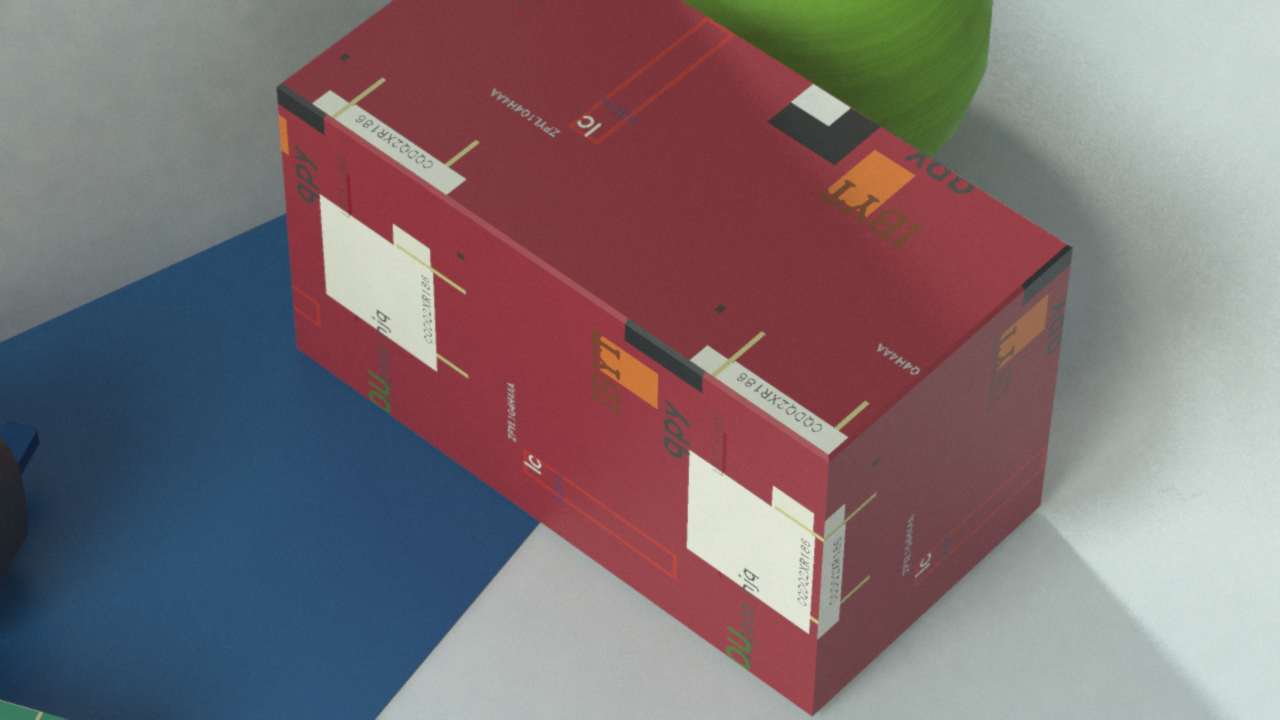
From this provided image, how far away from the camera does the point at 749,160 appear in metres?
0.752

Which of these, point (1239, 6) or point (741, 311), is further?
point (1239, 6)

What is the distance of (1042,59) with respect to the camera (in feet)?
2.861

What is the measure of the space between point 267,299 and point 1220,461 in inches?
7.24

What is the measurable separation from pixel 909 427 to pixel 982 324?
0.070ft

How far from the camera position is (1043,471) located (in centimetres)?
78.6

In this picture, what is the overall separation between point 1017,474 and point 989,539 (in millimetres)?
14

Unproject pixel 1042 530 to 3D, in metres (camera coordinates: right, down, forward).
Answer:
(0.074, 0.031, 0.792)

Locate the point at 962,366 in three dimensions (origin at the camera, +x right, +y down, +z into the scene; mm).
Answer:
(55, 1, 731)

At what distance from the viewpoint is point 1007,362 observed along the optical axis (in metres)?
0.745

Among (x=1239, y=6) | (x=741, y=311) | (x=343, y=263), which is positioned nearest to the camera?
(x=741, y=311)

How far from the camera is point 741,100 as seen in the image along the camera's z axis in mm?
762

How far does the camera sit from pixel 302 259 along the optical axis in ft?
2.610

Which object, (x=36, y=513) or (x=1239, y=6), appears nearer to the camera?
(x=36, y=513)

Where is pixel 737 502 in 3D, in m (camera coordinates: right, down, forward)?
(0.017, 0.024, 0.737)

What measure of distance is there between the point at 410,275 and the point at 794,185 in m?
0.073

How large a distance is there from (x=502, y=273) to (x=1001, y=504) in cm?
10.3

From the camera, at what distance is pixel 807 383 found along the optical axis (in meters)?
0.719

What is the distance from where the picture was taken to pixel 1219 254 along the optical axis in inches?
32.98

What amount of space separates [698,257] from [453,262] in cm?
4.7

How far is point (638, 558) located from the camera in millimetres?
773

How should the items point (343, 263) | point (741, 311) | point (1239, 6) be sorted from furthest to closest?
point (1239, 6) > point (343, 263) > point (741, 311)

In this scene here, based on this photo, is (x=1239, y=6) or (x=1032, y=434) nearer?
(x=1032, y=434)
